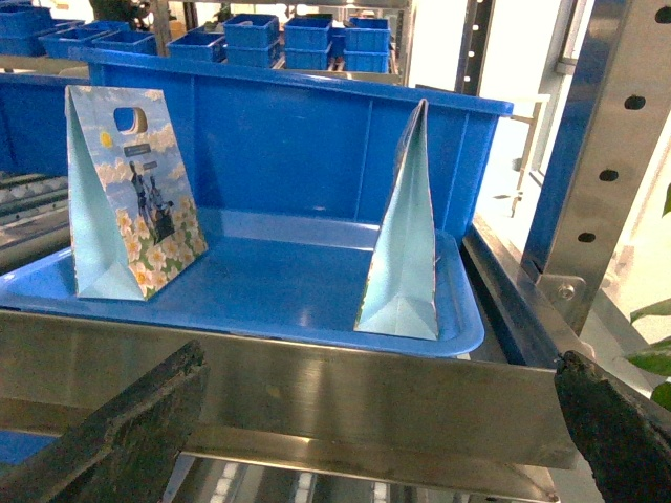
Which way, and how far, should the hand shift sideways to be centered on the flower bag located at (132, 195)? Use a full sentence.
Seen from the wrist camera, the flower bag located at (132, 195) is offset from the fingertips by 17.5 centimeters to the left.
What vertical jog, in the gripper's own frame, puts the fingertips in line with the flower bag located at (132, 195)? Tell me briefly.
You'd move 4.8 centimeters down.
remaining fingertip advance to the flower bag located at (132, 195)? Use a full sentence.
The remaining forward travel before the fingers are even with the flower bag located at (132, 195) is 22.5 centimeters.
